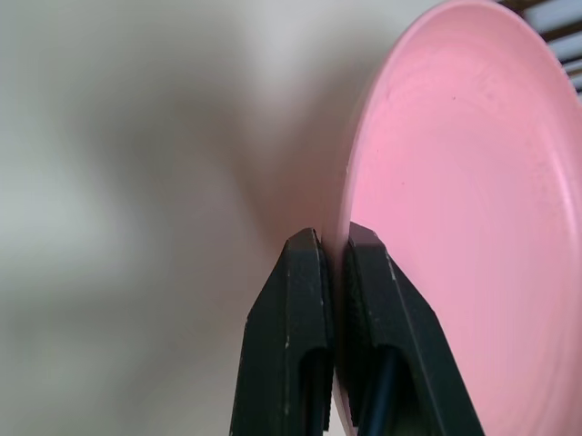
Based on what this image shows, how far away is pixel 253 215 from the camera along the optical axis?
0.467ft

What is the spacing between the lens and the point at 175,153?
0.126 meters

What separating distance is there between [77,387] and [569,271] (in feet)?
0.785

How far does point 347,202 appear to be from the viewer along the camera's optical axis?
77mm

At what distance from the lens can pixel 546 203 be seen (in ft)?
0.638

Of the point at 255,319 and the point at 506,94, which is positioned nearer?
the point at 255,319

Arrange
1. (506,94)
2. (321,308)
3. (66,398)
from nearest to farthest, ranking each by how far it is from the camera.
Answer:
(321,308) < (66,398) < (506,94)

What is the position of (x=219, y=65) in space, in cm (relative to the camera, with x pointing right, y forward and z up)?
(-2.7, 14.3, 6.1)

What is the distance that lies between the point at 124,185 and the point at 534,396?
203 mm

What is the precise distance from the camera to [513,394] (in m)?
0.164

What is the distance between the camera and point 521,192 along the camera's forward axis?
18.6 centimetres

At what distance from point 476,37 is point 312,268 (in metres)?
0.132

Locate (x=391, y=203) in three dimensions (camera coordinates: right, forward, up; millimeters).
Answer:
(38, 129, 5)

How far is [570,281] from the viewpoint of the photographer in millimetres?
197

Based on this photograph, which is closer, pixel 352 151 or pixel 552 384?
pixel 352 151

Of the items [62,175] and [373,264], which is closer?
[373,264]

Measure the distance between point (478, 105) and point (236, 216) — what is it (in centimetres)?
12.2

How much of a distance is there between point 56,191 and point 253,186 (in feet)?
0.224

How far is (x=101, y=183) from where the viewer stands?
108mm

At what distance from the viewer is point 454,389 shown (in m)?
0.057

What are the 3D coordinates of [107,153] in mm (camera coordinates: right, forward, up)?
(-55, 110, 20)

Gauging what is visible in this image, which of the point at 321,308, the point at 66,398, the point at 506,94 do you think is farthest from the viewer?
the point at 506,94

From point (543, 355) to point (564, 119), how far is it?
4.81 inches
